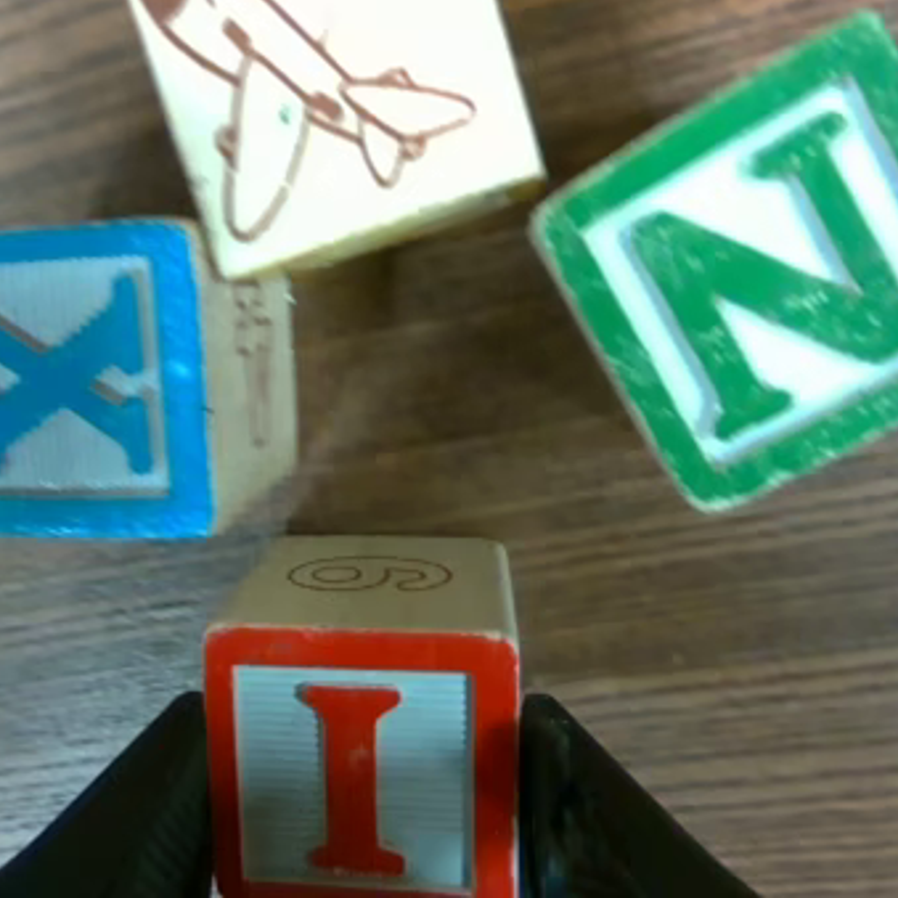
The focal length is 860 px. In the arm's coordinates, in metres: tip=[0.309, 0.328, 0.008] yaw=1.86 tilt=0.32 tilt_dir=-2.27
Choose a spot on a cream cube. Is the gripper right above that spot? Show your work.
Cream cube: pixel (321, 91)
Where the gripper would land: (366, 733)
Offset right in the image ≈ -0.001 m
Offset up in the image ≈ 0.065 m
Image right, in the arm's axes = (cos(yaw), sin(yaw)) = (cos(1.86), sin(1.86)) = (-0.285, 0.958)
Image up, in the arm's axes = (-sin(yaw), cos(yaw)) = (-0.958, -0.285)
Move = offset right × image right + offset up × image up = -0.001 × (-0.285, 0.958) + 0.065 × (-0.958, -0.285) = (-0.062, -0.019) m
Target = tip + move = (0.309, 0.328) + (-0.062, -0.019) = (0.247, 0.309) m
Length of the move = √((-0.062)² + (-0.019)²) = 0.065 m
Lined up (within 0.02 m)? 0.065 ≥ 0.02, so no
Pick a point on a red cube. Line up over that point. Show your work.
Red cube: pixel (358, 740)
Where the gripper would land: (366, 733)
Offset right in the image ≈ 0.002 m
Offset up in the image ≈ 0.007 m
Image right, in the arm's axes = (cos(yaw), sin(yaw)) = (cos(1.86), sin(1.86)) = (-0.285, 0.958)
Image up, in the arm's axes = (-sin(yaw), cos(yaw)) = (-0.958, -0.285)
Move = offset right × image right + offset up × image up = 0.002 × (-0.285, 0.958) + 0.007 × (-0.958, -0.285) = (-0.007, 0.000) m
Target = tip + move = (0.309, 0.328) + (-0.007, 0.000) = (0.302, 0.328) m
Length of the move = √((-0.007)² + 0.000²) = 0.007 m
Lined up before the move (within 0.02 m)? 0.007 < 0.02, so yes
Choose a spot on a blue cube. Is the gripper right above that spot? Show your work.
Blue cube: pixel (67, 385)
Where the gripper would land: (366, 733)
Offset right in the image ≈ -0.026 m
Offset up in the image ≈ 0.039 m
Image right, in the arm's axes = (cos(yaw), sin(yaw)) = (cos(1.86), sin(1.86)) = (-0.285, 0.958)
Image up, in the arm's axes = (-sin(yaw), cos(yaw)) = (-0.958, -0.285)
Move = offset right × image right + offset up × image up = -0.026 × (-0.285, 0.958) + 0.039 × (-0.958, -0.285) = (-0.030, -0.036) m
Target = tip + move = (0.309, 0.328) + (-0.030, -0.036) = (0.279, 0.292) m
Length of the move = √((-0.030)² + (-0.036)²) = 0.047 m
Lined up (within 0.02 m)? 0.047 ≥ 0.02, so no
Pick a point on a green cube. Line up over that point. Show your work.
Green cube: pixel (788, 263)
Where the gripper would land: (366, 733)
Offset right in the image ≈ 0.036 m
Offset up in the image ≈ 0.051 m
Image right, in the arm's axes = (cos(yaw), sin(yaw)) = (cos(1.86), sin(1.86)) = (-0.285, 0.958)
Image up, in the arm's axes = (-sin(yaw), cos(yaw)) = (-0.958, -0.285)
Move = offset right × image right + offset up × image up = 0.036 × (-0.285, 0.958) + 0.051 × (-0.958, -0.285) = (-0.059, 0.020) m
Target = tip + move = (0.309, 0.328) + (-0.059, 0.020) = (0.250, 0.348) m
Length of the move = √((-0.059)² + 0.020²) = 0.062 m
Lined up before the move (within 0.02 m)? 0.062 ≥ 0.02, so no
